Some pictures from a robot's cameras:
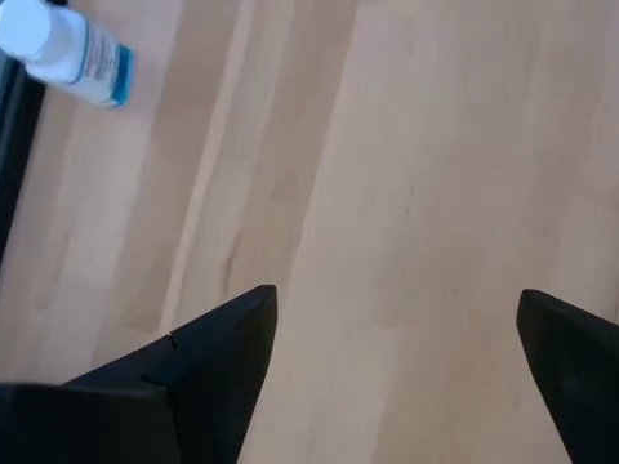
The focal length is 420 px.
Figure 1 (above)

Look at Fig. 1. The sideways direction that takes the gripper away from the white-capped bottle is right.
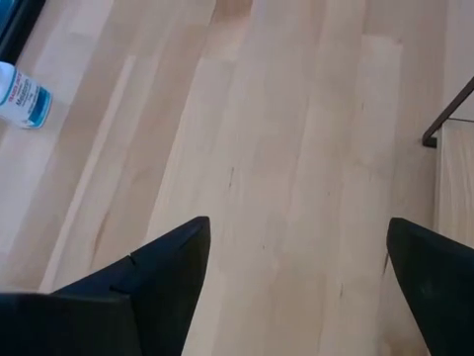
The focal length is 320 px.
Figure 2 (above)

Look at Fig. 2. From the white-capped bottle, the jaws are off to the right as seen in the photo.
